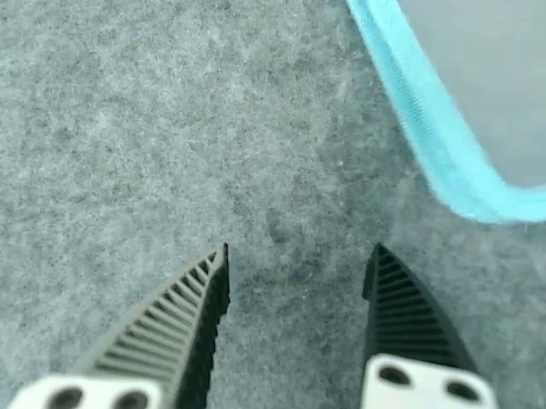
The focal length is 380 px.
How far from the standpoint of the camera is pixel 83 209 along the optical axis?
157 mm

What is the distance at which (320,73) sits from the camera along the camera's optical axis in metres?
0.168

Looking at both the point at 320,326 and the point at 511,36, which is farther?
the point at 511,36

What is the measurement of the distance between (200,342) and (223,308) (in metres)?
0.027

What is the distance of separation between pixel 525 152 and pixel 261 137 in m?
0.105

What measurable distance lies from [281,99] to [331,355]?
105 mm

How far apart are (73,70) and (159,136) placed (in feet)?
0.173

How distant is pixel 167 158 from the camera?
0.530ft

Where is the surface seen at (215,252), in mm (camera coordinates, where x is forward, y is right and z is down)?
(123, -18, 15)

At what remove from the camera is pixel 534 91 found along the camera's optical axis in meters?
0.158

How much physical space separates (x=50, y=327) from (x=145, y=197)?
0.195 feet

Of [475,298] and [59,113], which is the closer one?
[475,298]

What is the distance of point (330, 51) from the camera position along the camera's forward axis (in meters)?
0.170

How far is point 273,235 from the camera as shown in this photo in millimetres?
149

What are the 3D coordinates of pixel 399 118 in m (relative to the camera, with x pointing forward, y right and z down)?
(0.157, 0.052, -0.035)

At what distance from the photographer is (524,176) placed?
5.84 inches

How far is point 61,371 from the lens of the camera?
0.140 m

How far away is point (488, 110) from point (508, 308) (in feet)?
0.256

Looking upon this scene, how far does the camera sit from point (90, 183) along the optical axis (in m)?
0.160

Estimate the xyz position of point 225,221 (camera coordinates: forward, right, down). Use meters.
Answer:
(0.152, -0.018, 0.006)

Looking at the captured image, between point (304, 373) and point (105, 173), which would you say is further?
point (105, 173)
